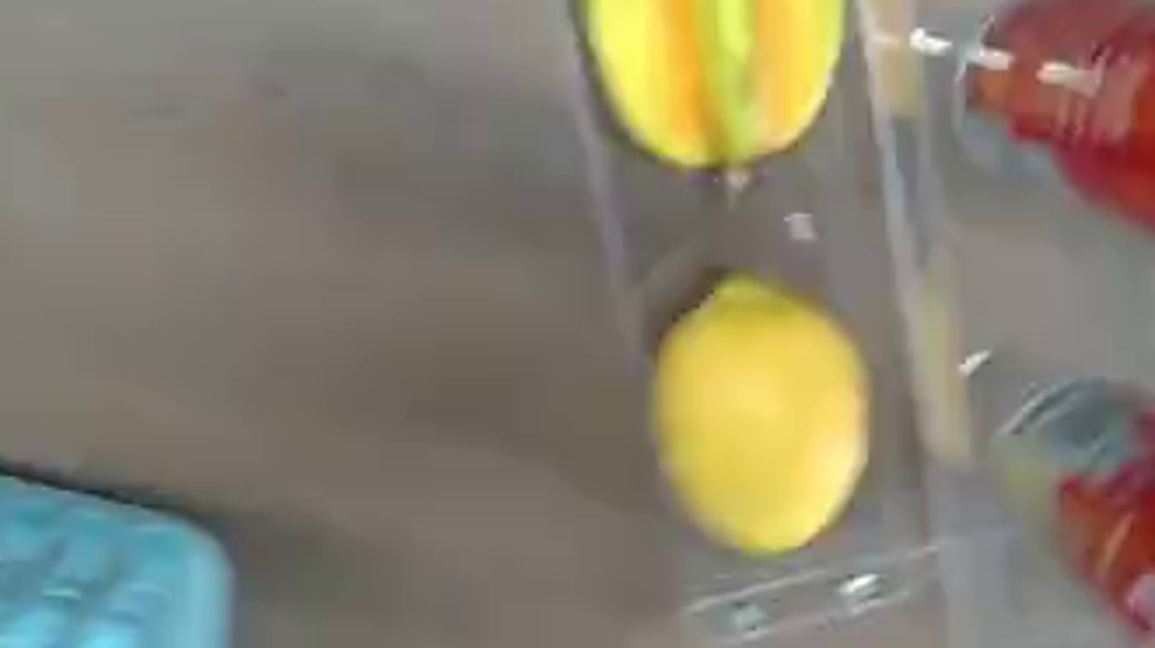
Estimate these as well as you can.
- If I flick the plain yellow fruit @ (757, 376) sideways toward whichever left-or-right border of the image is closest, does it go left or right?
(1) right
(2) left
- 1
- Sorting detections by x descending, would the plain yellow fruit @ (757, 376) come before or after an object sitting exactly at the image centre?
(1) after
(2) before
- 2
